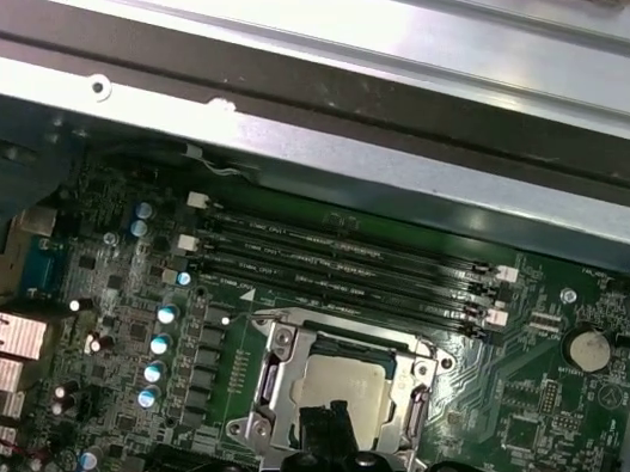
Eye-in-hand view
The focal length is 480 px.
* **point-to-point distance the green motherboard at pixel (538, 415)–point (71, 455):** 233 millimeters
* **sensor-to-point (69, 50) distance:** 84 millimeters
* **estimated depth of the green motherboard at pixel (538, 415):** 238 millimeters
